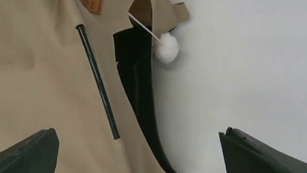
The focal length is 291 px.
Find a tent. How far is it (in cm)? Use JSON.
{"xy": [1, 67], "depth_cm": 33.6}
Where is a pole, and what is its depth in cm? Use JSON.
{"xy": [96, 77], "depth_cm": 25.9}
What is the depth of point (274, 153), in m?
0.107
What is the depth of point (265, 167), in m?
0.099
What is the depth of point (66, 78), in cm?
31.5
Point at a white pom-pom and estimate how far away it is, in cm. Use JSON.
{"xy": [166, 48], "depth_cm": 44.8}
